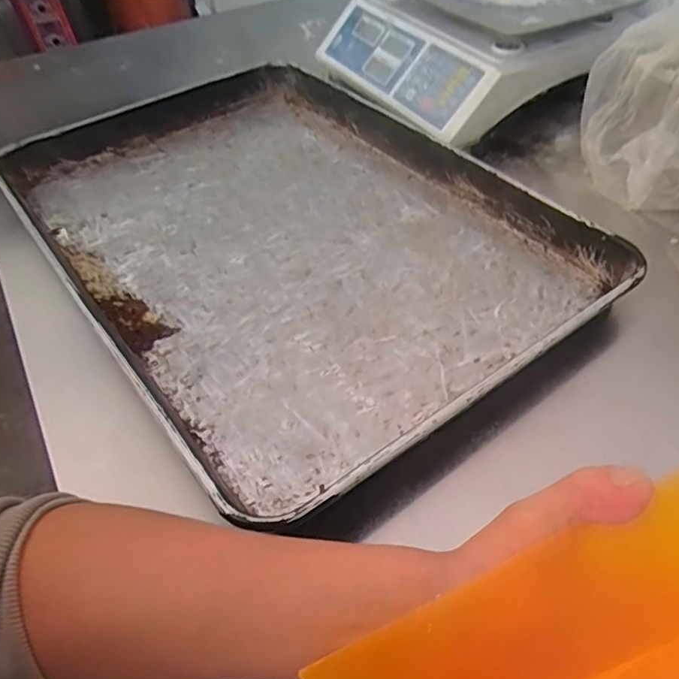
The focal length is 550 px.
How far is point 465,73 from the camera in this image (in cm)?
64.9

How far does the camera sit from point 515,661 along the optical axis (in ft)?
0.683

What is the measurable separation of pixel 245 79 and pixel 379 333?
0.502 metres

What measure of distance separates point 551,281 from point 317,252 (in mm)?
231

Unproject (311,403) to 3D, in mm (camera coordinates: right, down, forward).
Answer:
(-21, 51, 427)

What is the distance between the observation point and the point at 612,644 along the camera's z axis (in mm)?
198

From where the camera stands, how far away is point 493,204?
0.578 m

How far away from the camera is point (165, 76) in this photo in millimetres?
1095

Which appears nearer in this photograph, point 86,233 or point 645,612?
point 645,612

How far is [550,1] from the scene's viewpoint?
0.722 metres

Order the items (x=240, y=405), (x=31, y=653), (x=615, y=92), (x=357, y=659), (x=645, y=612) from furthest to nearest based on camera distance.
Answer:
(x=615, y=92) → (x=240, y=405) → (x=31, y=653) → (x=357, y=659) → (x=645, y=612)

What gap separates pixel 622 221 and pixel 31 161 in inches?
27.35

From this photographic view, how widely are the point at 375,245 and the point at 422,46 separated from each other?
32.3 centimetres

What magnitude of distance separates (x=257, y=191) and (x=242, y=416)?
32.3 centimetres

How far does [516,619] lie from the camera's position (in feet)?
0.683

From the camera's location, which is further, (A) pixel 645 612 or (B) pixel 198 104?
(B) pixel 198 104

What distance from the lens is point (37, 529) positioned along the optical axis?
0.963 ft

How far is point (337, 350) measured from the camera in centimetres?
46.9

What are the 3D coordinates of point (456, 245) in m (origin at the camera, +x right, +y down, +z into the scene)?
(0.119, -0.093, 0.553)

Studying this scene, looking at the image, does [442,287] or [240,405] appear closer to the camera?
[240,405]

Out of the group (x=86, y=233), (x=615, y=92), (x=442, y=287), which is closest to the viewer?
(x=442, y=287)

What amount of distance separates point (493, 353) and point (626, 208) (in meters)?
0.265

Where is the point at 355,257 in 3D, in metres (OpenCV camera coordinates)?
(0.018, -0.081, 0.557)
